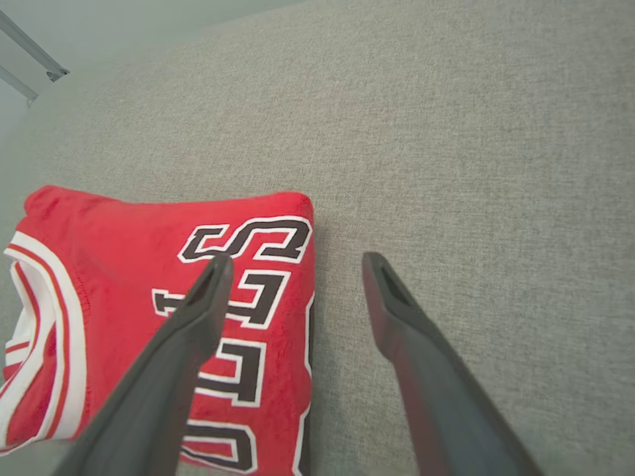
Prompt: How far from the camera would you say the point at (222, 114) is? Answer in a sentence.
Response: The estimated depth of the point at (222, 114) from the camera is 26.5 cm.

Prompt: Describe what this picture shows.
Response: A folded red garment with white and black lettering lies on a plain grey surface, with two dark gripper fingers in front of it.

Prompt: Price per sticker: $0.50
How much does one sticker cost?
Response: $0.50

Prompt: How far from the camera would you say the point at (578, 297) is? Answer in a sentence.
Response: Relative to the camera, the point at (578, 297) sits at a depth of 13.8 cm.

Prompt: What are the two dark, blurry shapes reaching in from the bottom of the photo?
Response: They look like the two fingers of a gripper.

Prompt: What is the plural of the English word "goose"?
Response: Geese

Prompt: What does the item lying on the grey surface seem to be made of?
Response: Fabric

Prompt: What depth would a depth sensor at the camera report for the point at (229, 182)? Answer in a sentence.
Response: The camera sees the point at (229, 182) at a depth of 22.6 cm.

